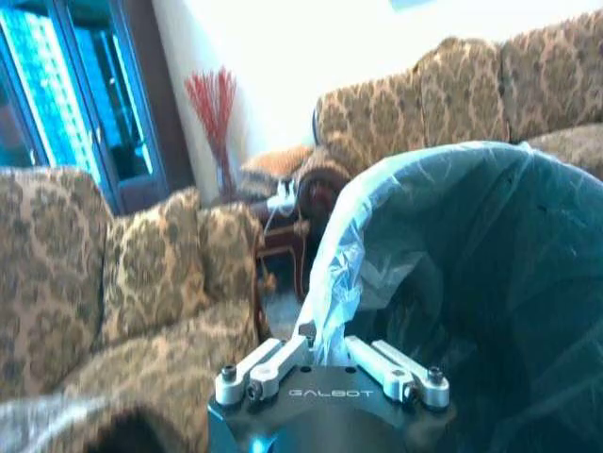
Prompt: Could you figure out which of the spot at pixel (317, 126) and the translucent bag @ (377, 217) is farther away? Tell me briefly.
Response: the spot at pixel (317, 126)

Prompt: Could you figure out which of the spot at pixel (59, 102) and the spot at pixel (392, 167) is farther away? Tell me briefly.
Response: the spot at pixel (59, 102)

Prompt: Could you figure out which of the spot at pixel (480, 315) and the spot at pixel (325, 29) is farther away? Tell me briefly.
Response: the spot at pixel (325, 29)

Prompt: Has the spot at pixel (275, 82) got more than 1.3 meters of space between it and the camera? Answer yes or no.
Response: Yes

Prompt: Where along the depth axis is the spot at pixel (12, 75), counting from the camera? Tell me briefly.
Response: It's 2.19 meters away.

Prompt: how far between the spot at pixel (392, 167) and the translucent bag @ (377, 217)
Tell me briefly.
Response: About 0.03 meters.

